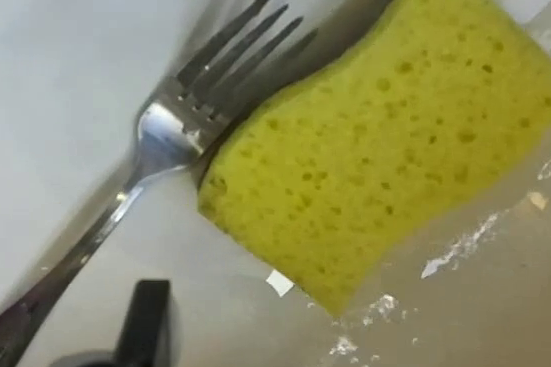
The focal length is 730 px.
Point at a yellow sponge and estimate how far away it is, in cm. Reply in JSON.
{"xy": [378, 141], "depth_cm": 24.8}
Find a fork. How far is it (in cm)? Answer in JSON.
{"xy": [196, 106], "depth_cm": 25.5}
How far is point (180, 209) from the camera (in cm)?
27.4
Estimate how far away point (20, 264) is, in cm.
27.8
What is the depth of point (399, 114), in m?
0.245
